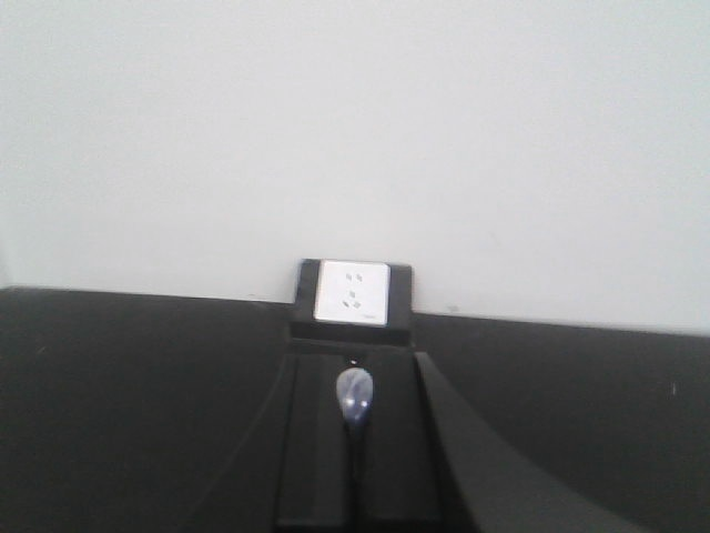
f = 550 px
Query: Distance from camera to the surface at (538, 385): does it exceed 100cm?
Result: no
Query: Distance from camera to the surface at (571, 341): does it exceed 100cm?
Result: no
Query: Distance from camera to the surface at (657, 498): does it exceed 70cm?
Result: no
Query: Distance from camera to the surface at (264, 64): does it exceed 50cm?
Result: yes
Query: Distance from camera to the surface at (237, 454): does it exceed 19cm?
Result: no
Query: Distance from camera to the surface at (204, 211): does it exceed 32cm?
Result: yes
